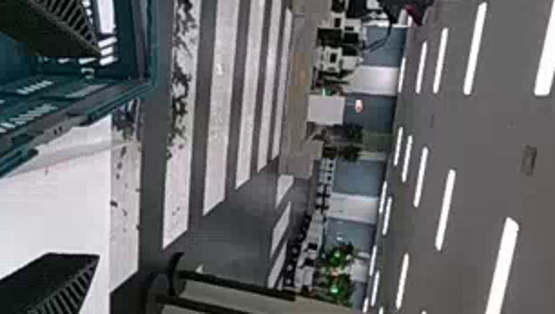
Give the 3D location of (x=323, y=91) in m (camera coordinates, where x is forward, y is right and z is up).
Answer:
(9.094, 1.025, 1.486)

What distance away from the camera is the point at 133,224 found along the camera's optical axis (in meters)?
2.166

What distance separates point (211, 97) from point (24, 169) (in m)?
2.725

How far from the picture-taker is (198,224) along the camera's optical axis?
3.217 meters

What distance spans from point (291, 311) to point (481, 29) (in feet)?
15.972

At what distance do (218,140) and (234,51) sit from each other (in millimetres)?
823

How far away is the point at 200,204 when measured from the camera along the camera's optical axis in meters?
3.204

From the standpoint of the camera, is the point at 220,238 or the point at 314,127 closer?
the point at 220,238

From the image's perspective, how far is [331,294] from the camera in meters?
10.261

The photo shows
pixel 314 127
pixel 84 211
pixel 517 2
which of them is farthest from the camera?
pixel 314 127

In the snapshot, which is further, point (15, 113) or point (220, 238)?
point (220, 238)

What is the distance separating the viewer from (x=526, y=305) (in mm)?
3413

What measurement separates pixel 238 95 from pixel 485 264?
10.447 feet

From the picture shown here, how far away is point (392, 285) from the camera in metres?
9.806

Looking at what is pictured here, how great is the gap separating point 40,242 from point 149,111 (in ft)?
5.887

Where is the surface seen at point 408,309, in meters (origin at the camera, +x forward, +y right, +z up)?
(7.762, 2.483, -2.913)

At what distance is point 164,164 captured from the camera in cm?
244.5

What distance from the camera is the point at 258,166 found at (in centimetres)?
510.3

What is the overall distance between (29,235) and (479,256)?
498.1cm

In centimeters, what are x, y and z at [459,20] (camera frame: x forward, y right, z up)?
(714.6, 314.5, 237.1)

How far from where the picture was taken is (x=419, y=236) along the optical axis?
7838 mm

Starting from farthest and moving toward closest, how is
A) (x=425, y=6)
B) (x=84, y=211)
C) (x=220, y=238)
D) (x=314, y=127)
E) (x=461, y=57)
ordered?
(x=314, y=127) → (x=461, y=57) → (x=425, y=6) → (x=220, y=238) → (x=84, y=211)

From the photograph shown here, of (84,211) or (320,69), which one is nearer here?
(84,211)
